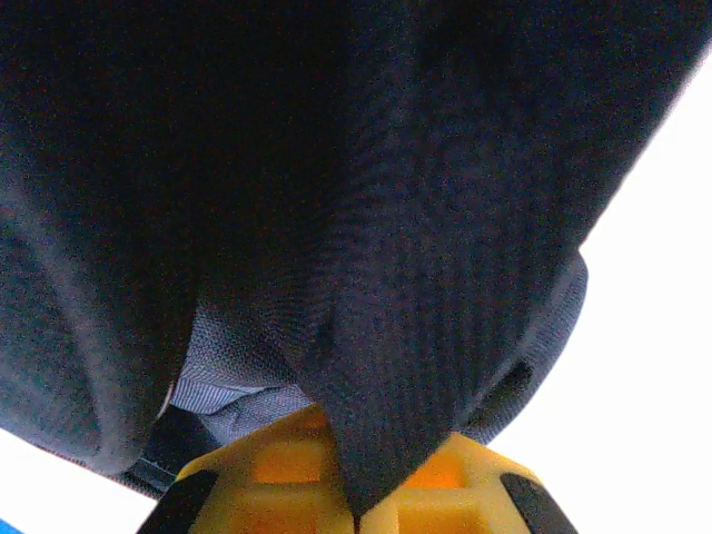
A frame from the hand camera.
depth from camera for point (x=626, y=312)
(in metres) Point (x=626, y=312) sits about 0.113 metres away.
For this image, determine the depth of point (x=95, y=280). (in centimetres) About 6.6 centimetres.
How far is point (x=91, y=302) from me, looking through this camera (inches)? Close to 2.7 inches.
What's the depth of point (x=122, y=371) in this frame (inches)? Maybe 3.0 inches.
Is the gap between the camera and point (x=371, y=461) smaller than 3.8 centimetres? No.
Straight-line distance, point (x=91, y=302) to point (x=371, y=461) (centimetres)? ~4.9 centimetres
